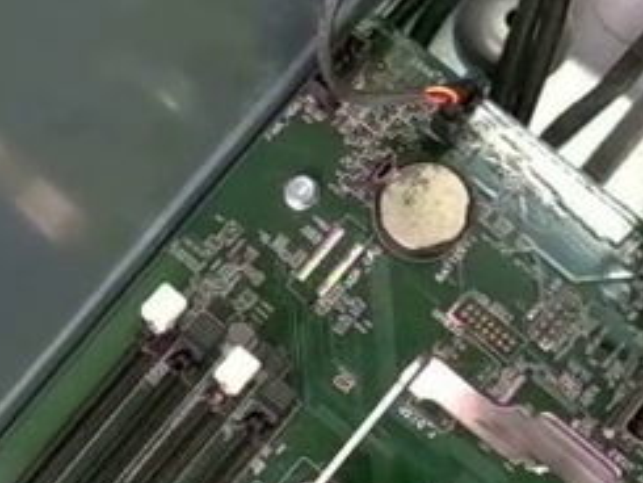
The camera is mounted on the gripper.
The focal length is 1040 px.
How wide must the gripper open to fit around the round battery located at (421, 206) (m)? 0.021 m.
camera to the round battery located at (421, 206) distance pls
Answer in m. 0.230 m.
